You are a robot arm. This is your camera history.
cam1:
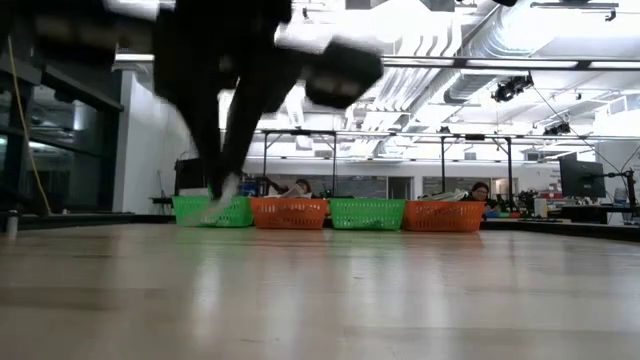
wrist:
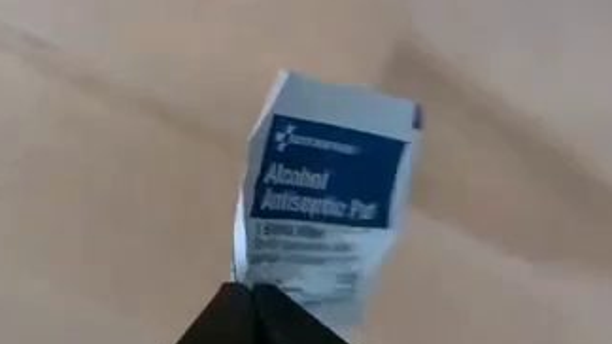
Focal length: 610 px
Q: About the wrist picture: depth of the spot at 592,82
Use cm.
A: around 13.6 cm
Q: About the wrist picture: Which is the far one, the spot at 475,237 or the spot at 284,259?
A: the spot at 475,237
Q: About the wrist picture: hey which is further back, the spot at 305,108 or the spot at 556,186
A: the spot at 556,186
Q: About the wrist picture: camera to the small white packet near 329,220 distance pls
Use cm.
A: around 11.3 cm
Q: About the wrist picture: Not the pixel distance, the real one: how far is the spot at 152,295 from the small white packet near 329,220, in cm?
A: around 4.2 cm
